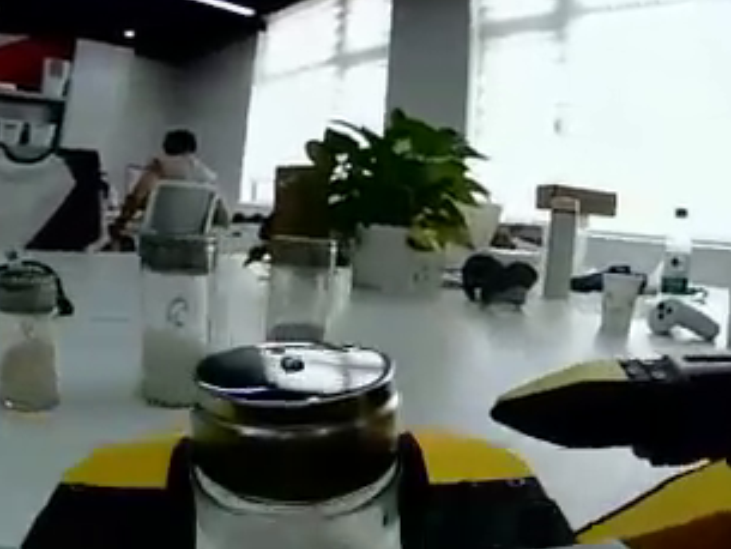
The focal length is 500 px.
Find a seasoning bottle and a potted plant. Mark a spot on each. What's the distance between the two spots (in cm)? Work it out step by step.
Seasoning bottle: at (176, 260), depth ~ 32.6 cm
Potted plant: at (394, 188), depth ~ 99.1 cm
Difference in the image plane ~ 28.0 cm
Depth difference = 99.1 - 32.6 = 66.5 cm
Total distance = sqrt(difference in the image plane**2 + depth difference**2) = sqrt(28.0**2 + 66.5**2) = 72.2 cm
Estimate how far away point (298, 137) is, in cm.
393.8
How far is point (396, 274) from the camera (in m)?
0.951
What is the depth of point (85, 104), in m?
4.775
